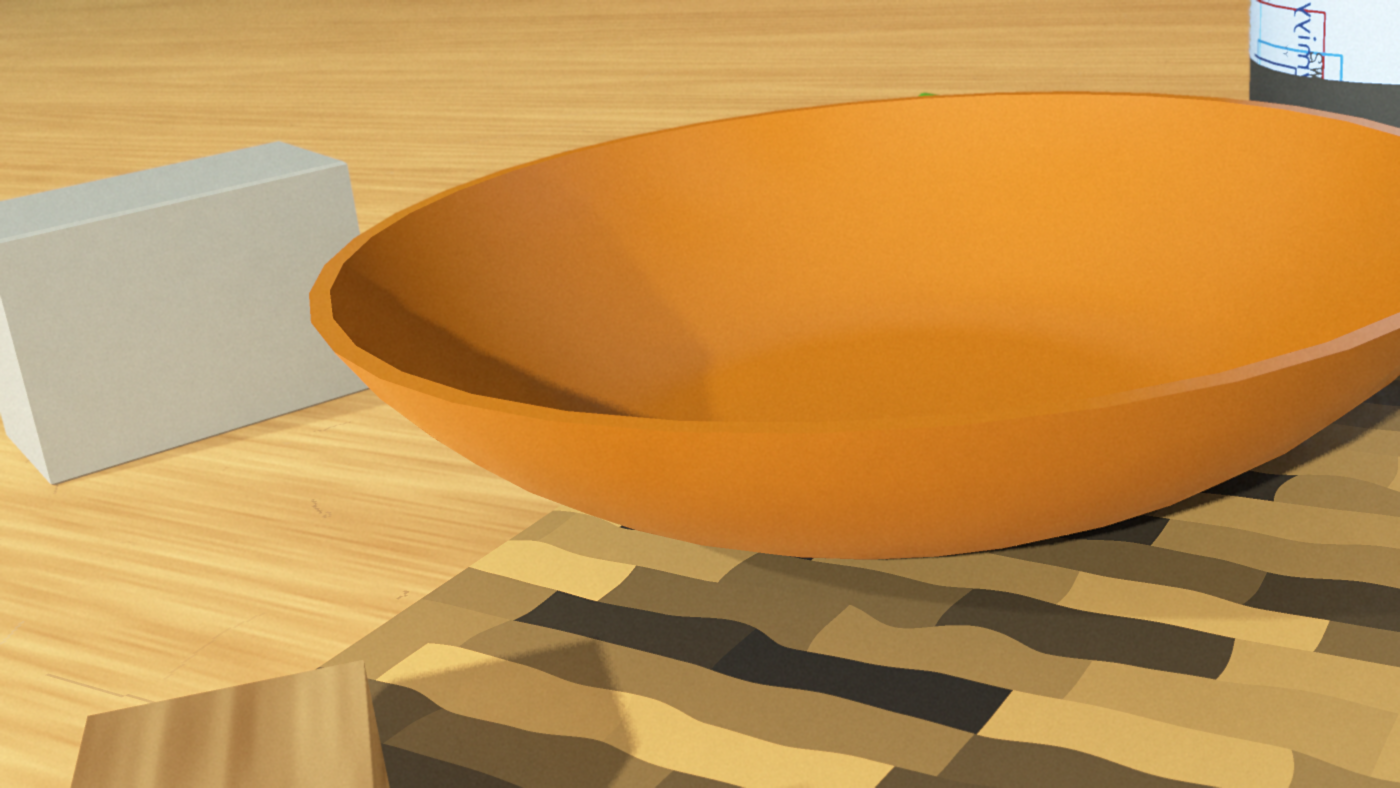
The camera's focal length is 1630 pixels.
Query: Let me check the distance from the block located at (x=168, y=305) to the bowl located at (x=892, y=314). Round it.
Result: 5 inches
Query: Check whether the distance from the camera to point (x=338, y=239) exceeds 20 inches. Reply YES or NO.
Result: NO
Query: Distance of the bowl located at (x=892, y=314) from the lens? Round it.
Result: 12 inches
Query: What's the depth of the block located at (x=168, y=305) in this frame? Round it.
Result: 11 inches
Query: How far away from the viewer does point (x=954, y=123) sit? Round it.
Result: 13 inches
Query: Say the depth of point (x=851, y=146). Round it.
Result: 13 inches
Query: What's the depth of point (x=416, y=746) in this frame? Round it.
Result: 7 inches
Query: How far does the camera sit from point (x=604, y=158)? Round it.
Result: 12 inches
